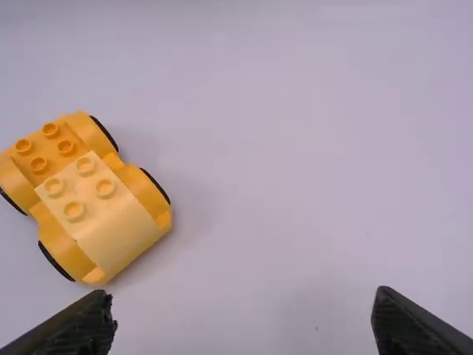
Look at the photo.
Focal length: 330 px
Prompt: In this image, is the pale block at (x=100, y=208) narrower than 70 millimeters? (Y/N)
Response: Y

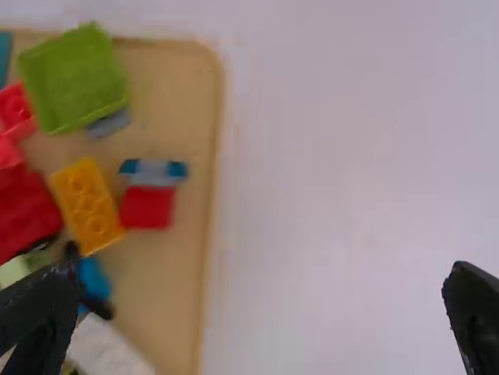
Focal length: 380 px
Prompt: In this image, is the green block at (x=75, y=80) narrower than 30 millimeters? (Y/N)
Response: N

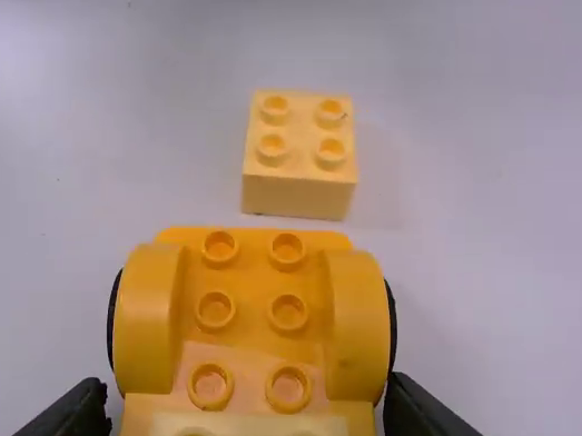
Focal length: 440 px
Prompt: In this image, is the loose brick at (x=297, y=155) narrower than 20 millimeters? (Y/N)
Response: N

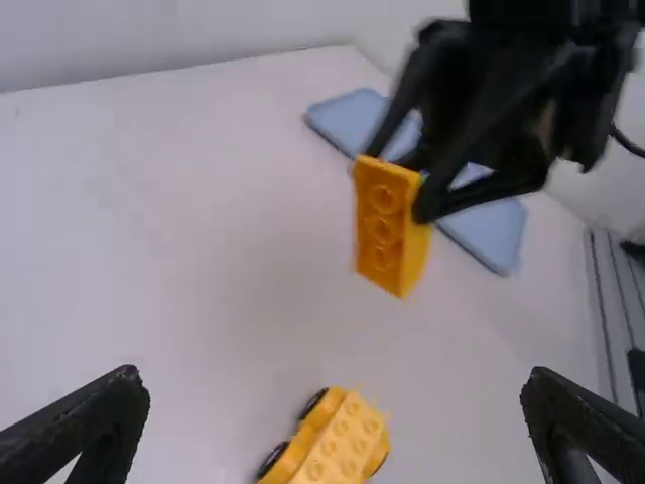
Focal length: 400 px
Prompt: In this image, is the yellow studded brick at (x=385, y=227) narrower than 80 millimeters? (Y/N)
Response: Y

